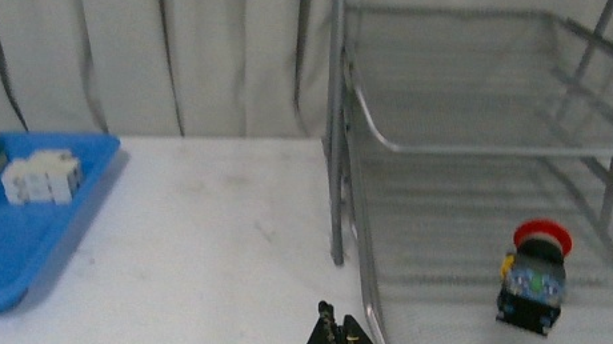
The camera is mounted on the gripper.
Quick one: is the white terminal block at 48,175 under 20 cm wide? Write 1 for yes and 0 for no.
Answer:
1
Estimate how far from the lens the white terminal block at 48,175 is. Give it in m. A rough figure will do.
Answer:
About 0.58 m from the camera.
